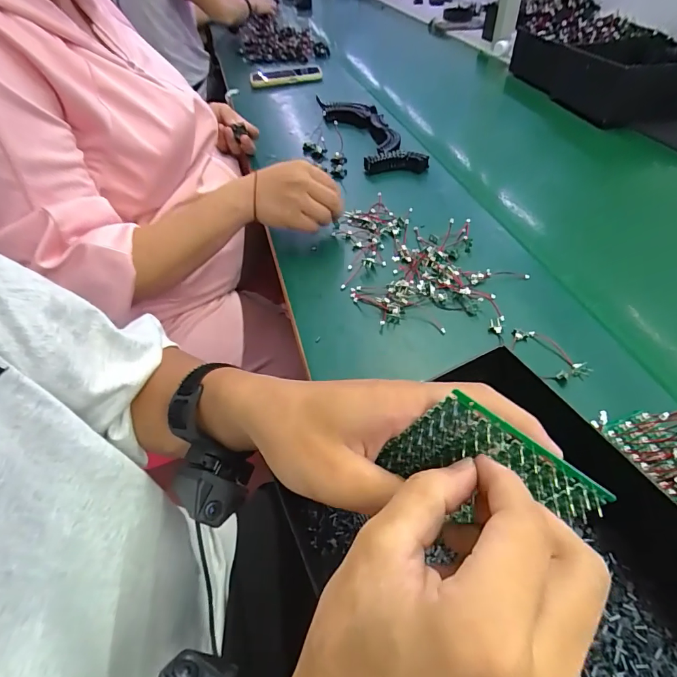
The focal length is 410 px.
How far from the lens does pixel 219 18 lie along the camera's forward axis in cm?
134.3

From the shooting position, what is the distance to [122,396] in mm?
300

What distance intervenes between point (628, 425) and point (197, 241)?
0.483m

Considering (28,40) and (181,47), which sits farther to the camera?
(181,47)

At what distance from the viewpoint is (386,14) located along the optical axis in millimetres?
1693

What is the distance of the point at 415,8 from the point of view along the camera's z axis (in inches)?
75.79

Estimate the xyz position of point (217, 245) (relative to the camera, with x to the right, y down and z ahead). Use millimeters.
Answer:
(-151, -117, 520)

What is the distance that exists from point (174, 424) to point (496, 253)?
16.72 inches

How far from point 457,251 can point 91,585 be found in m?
0.468

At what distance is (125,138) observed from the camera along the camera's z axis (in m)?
0.512

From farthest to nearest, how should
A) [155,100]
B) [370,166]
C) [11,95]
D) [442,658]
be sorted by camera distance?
[370,166]
[155,100]
[11,95]
[442,658]

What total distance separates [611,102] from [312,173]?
2.150 ft

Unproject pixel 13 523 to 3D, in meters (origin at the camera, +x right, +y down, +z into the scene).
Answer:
(-0.170, 0.097, 0.217)

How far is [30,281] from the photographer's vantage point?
0.833 ft

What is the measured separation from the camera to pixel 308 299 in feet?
1.615

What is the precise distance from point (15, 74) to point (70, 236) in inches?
6.50

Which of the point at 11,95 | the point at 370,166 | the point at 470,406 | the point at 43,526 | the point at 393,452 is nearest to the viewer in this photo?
the point at 470,406

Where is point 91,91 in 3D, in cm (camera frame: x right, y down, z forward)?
(-29.4, -29.4, 49.2)

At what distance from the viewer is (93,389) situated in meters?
0.277

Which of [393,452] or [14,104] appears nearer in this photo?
[393,452]

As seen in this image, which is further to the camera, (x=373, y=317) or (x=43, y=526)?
(x=373, y=317)

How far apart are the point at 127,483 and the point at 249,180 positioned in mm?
363

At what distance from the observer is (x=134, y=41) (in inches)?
25.84
